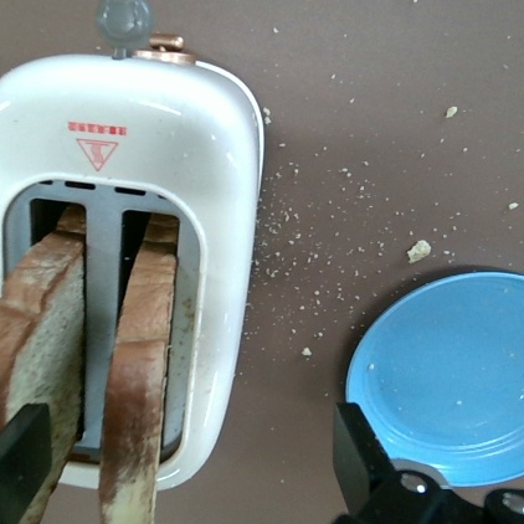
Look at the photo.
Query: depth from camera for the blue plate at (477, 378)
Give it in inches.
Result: 15.6 in
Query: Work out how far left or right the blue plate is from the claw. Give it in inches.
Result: right 8.7 in
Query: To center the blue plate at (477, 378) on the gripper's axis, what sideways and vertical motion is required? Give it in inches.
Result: right 8.7 in, down 3.1 in
